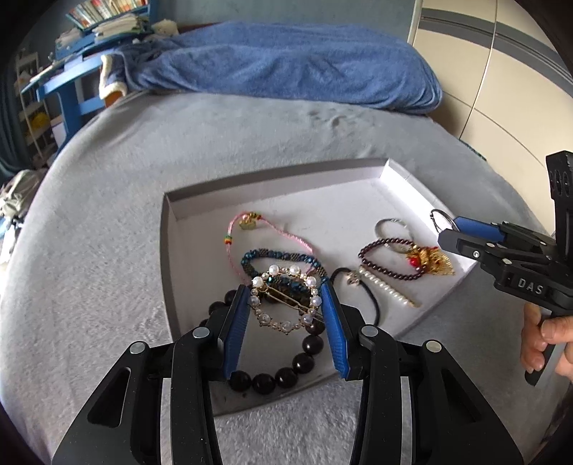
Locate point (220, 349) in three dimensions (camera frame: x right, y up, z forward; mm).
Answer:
(-24, -41, 71)

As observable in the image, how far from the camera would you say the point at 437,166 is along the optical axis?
401 mm

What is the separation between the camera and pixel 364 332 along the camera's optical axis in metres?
0.07

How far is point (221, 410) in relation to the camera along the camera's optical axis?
10.2cm

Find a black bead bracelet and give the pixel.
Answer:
[287,372]

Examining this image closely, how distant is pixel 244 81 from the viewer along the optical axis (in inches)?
23.38

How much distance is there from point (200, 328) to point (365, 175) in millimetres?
275

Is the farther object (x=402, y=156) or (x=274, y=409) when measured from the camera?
(x=402, y=156)

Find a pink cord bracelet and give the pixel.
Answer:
(250, 224)

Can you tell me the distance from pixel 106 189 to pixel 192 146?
15.4 centimetres

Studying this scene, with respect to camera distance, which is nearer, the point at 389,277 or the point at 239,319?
the point at 239,319

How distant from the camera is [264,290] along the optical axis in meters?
0.12

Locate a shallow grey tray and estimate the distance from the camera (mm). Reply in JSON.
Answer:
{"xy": [168, 258], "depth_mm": 147}

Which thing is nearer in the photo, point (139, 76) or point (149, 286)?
point (149, 286)

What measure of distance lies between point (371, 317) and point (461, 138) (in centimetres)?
155.3

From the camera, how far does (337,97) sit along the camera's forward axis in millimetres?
662

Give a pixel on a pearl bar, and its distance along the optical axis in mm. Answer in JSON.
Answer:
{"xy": [387, 288], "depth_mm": 177}

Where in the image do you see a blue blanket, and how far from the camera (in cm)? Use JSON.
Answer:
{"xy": [287, 68], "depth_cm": 59.3}

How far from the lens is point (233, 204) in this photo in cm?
22.3

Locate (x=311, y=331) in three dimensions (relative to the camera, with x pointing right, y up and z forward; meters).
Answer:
(0.017, -0.066, 0.141)

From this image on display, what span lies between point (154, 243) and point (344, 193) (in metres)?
0.22

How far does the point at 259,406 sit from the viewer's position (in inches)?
4.31

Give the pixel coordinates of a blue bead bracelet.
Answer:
[279,256]
